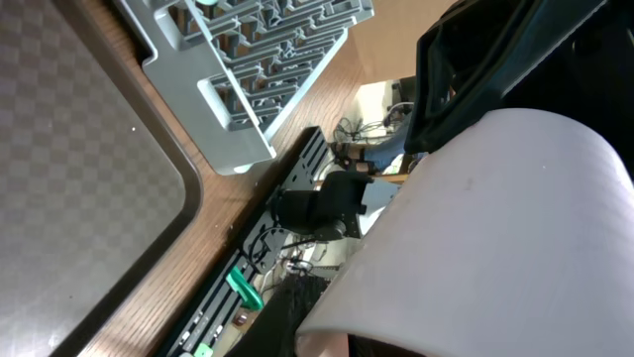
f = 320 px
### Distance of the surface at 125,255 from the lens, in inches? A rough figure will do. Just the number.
12

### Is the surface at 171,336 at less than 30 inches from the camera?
Yes

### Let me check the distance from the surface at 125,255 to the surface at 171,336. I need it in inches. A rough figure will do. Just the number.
4

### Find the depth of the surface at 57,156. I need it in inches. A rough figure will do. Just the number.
11

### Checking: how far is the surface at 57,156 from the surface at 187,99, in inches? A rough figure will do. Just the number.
5

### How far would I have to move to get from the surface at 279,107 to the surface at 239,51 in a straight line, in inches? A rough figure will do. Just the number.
4

